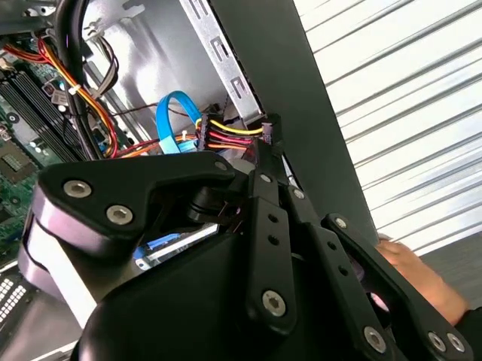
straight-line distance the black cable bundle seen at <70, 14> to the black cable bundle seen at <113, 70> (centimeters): 8.2
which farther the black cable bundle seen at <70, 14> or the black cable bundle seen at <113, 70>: black cable bundle seen at <113, 70>
